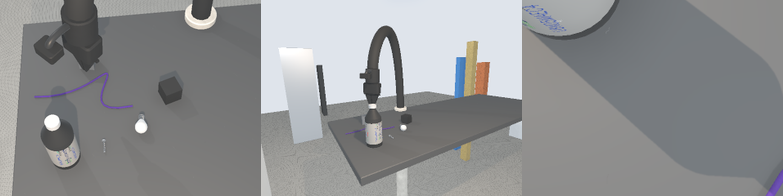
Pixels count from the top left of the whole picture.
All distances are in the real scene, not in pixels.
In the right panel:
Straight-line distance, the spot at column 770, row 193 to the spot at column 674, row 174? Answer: 5.8 cm
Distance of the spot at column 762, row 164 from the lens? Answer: 26.7 cm
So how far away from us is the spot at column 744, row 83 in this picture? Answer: 26.9 cm
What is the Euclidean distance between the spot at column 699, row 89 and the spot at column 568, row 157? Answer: 8.6 cm
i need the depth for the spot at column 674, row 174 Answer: 26.8 cm
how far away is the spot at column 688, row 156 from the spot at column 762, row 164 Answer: 4.5 cm
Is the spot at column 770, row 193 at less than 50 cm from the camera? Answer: Yep
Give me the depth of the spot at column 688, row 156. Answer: 26.8 cm
